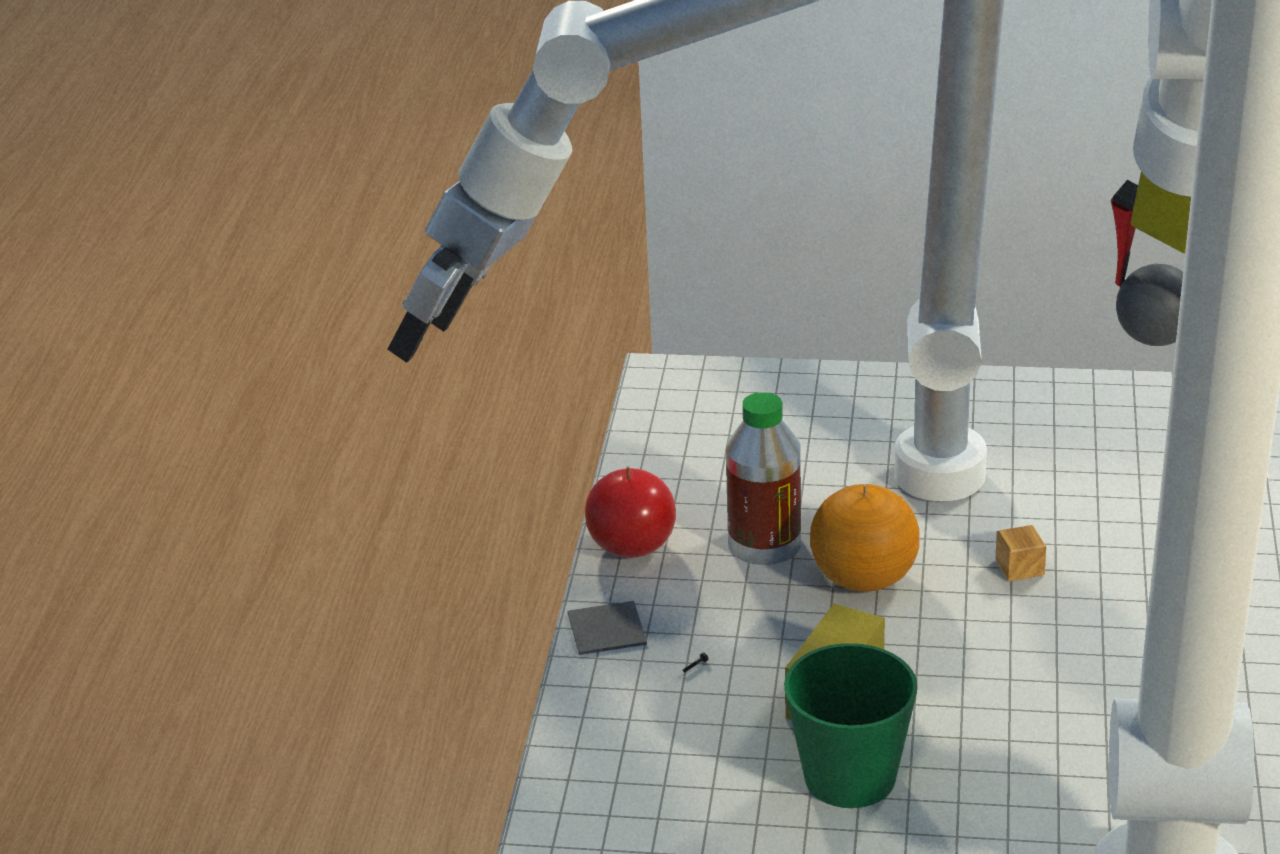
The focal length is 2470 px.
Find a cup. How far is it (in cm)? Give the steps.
Pixel: (850, 699)
Opposite edges: (823, 801), (860, 644)
Span in the image = √((860 − 823)² + (801 − 644)²) = 161 px
True span ≈ 10.9 cm
Depth = focal length × true span / span in the image = 2470 × 10.9 / 161 = 167.2 cm
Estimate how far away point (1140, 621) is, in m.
1.820
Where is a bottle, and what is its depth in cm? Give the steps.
Pixel: (763, 484)
Opposite edges: (763, 392), (763, 564)
Span in the image = 564 − 392 = 172 px
True span ≈ 13.8 cm
Depth = focal length × true span / span in the image = 2470 × 13.8 / 172 = 198.2 cm
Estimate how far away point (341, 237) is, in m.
4.091
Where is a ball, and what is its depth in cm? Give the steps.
Pixel: (1151, 304)
Opposite edges: (1143, 343), (1152, 264)
Span in the image = √((1152 − 1143)² + (343 − 264)²) = 80 px
True span ≈ 5.4 cm
Depth = focal length × true span / span in the image = 2470 × 5.4 / 80 = 166.7 cm
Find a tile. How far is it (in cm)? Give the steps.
Pixel: (606, 627)
Opposite edges: (573, 632), (640, 622)
Span in the image = √((640 − 573)² + (632 − 622)²) = 68 px
True span ≈ 5.1 cm
Depth = focal length × true span / span in the image = 2470 × 5.1 / 68 = 185.2 cm
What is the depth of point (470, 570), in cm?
330.5
